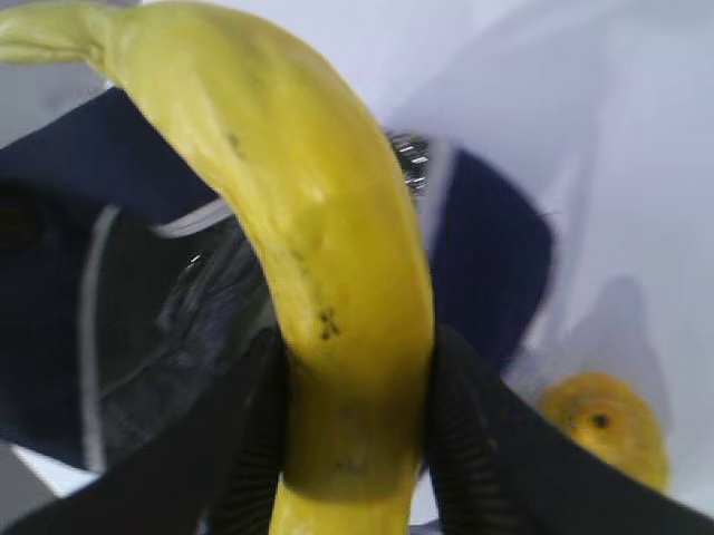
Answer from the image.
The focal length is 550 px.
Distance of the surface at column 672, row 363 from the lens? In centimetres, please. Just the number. 31.9
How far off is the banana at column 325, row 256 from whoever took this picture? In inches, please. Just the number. 3.7
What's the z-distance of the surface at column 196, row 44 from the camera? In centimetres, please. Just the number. 9.4
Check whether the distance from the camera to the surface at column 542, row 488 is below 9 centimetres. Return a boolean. True
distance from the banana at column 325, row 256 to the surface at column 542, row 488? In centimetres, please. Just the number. 4.8
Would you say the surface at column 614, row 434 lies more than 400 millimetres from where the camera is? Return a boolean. False
